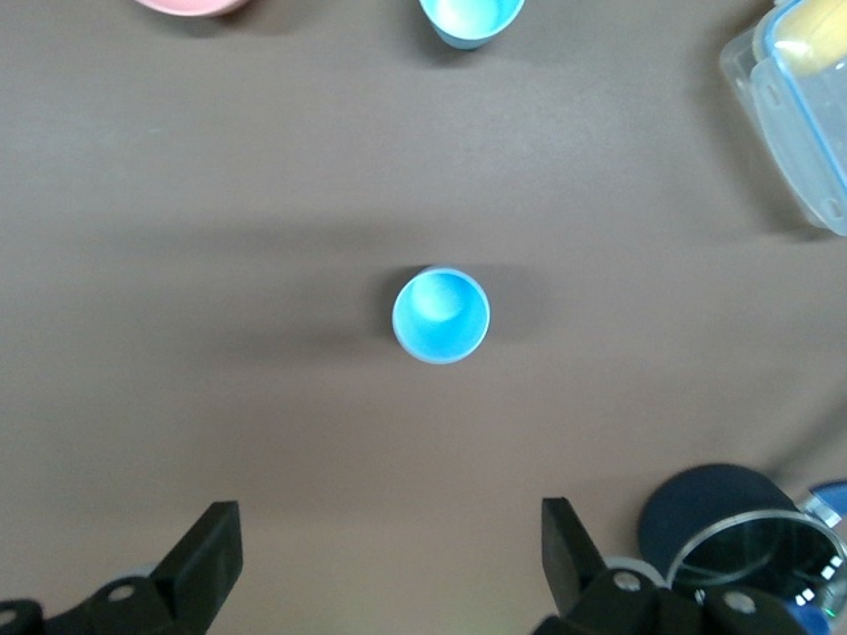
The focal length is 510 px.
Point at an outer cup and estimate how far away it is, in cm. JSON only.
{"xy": [716, 525], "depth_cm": 46.0}
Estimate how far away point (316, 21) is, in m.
0.419
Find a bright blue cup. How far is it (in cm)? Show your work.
Pixel: (442, 311)
Edge pixels: (393, 315), (489, 315)
Size in pixels = 489 - 393 = 96 px
True size ≈ 8.2 cm
Depth = focal length * true size / size in pixels = 510 * 8.2 / 96 = 43.6 cm
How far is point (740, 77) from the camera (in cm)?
40.7
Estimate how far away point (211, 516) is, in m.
0.136
